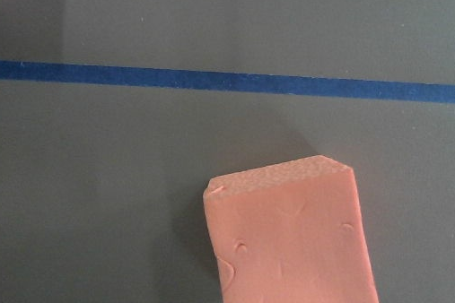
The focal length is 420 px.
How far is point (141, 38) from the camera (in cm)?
22.1
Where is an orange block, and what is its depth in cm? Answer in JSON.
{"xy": [284, 220], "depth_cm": 15.7}
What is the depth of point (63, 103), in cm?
21.8
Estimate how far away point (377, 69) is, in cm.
22.3
